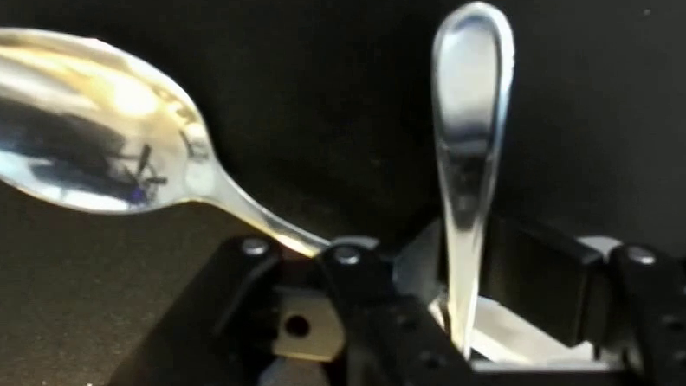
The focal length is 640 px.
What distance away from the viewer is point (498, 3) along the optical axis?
0.476 feet

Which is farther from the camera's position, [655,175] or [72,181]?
[655,175]

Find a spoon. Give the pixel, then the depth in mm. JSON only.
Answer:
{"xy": [475, 81], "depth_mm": 146}

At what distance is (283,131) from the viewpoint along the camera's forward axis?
6.11 inches

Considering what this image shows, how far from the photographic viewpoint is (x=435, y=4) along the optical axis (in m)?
0.145

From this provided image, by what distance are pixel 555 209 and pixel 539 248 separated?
0.107 ft

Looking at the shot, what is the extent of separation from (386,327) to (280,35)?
0.256 feet

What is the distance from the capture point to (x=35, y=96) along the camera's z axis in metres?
0.131

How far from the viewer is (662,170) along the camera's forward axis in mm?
160

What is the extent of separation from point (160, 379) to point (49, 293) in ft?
0.308

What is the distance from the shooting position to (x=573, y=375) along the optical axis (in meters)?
0.096

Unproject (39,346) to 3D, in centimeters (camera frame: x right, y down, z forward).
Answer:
(-8.3, 4.2, 17.6)

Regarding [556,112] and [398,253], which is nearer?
[398,253]

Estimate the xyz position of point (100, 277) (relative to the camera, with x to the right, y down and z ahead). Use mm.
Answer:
(-64, 22, 169)

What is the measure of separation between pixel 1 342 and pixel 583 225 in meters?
0.159

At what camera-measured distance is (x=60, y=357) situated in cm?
17.7

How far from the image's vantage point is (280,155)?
0.516 ft
